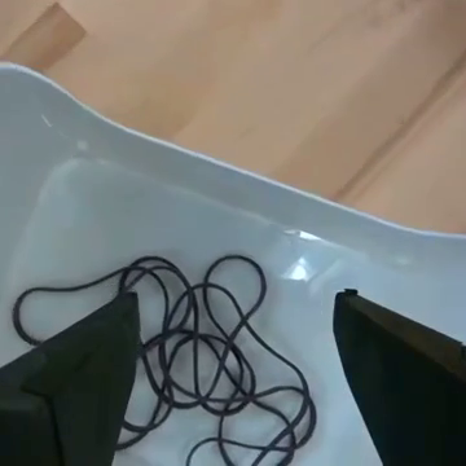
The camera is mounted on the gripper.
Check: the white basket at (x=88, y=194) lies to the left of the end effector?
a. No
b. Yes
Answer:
b
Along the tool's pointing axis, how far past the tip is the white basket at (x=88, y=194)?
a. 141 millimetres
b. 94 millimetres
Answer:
b
